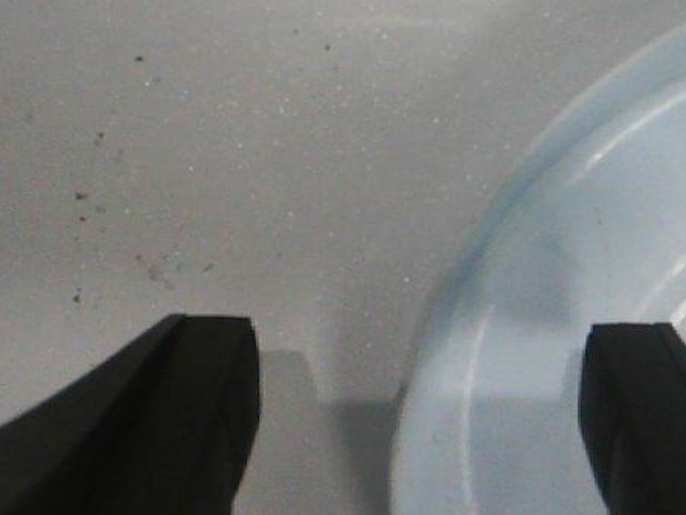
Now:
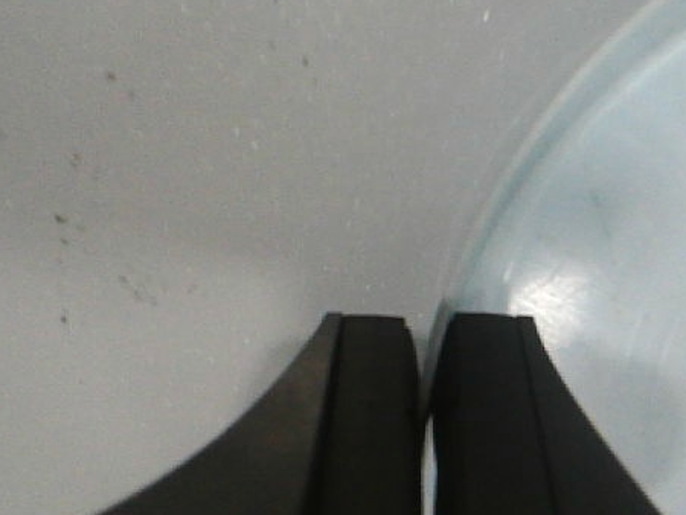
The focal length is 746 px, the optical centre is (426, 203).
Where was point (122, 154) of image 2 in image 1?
[145, 133]
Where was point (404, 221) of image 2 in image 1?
[419, 205]
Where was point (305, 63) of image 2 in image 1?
[327, 46]
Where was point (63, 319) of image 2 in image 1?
[76, 298]
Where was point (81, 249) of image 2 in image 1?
[99, 227]
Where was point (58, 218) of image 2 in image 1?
[79, 195]
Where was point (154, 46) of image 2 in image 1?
[182, 27]
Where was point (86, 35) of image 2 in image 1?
[116, 16]
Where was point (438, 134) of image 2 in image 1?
[454, 119]
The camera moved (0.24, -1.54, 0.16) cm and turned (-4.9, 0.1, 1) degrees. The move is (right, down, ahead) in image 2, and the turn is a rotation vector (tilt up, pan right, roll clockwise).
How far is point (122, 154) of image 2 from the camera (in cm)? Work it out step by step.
Match in image 1: (145, 133)
Lens distortion: small
Corrected for the turn = (145, 133) rotated by (4.9, -0.1, -1) degrees = (139, 73)
Shift in y = 73 − 154 = -81 px
Pixels from centre = 73 − 203 = -130 px
Depth = (focal length × move down − pixels from centre × move ahead) / shift = (746 × (-1.54) − (-130) × 0.16) / (-81) = (-1148.84 − (-20.8)) / (-81) = -1128.04 / (-81) = 13.9 cm
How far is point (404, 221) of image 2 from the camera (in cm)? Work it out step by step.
Match in image 1: (419, 205)
Lens distortion: small
Corrected for the turn = (419, 205) rotated by (4.9, -0.1, -1) degrees = (417, 141)
Shift in y = 141 − 221 = -80 px
Pixels from centre = 141 − 203 = -62 px
Depth = (focal length × move down − pixels from centre × move ahead) / shift = (746 × (-1.54) − (-62) × 0.16) / (-80) = (-1148.84 − (-9.92)) / (-80) = -1138.92 / (-80) = 14.2 cm
